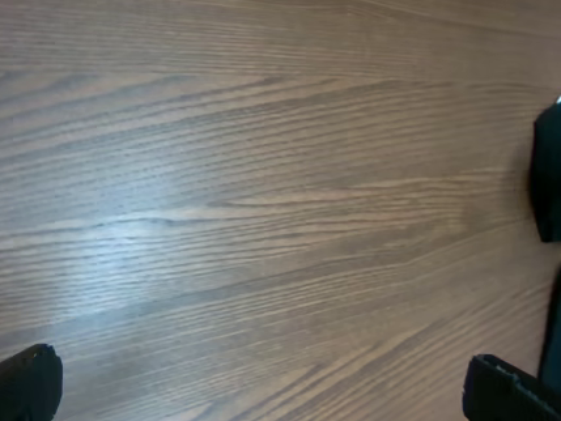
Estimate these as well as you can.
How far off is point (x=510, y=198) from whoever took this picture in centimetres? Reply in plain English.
58.8cm, roughly.
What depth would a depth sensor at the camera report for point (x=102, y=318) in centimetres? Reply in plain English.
31.6cm or so.
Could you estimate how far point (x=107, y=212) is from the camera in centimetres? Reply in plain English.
Its depth is about 33.1cm.
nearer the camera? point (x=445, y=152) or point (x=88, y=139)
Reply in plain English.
Point (x=88, y=139) is nearer.
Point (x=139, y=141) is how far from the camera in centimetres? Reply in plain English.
35.4cm.
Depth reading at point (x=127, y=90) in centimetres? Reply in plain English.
Point (x=127, y=90) sits about 35.7cm away.
